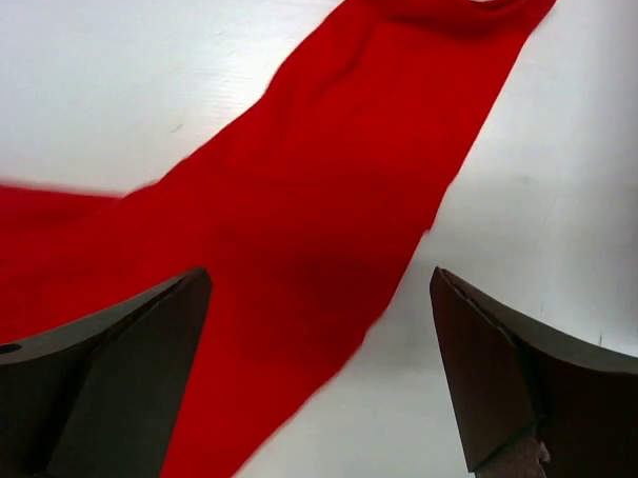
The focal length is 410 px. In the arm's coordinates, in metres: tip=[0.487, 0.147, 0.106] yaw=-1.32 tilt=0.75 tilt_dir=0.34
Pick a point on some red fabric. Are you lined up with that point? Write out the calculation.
Red fabric: at (305, 206)
Spot straight below the gripper: (339, 238)
Error right in the image ~ -0.020 m
Error up in the image ~ 0.019 m
Image right, in the arm's axes = (cos(yaw), sin(yaw)) = (cos(-1.32), sin(-1.32)) = (0.248, -0.969)
Image up, in the arm's axes = (-sin(yaw), cos(yaw)) = (0.969, 0.248)
Move = error right * image right + error up * image up = -0.020 * (0.248, -0.969) + 0.019 * (0.969, 0.248) = (0.013, 0.024) m
Target = tip + move = (0.487, 0.147) + (0.013, 0.024) = (0.500, 0.171) m
Length of the move = sqrt(0.013**2 + 0.024**2) = 0.027 m
Lined up (within 0.02 m)? 0.027 >= 0.02, so no
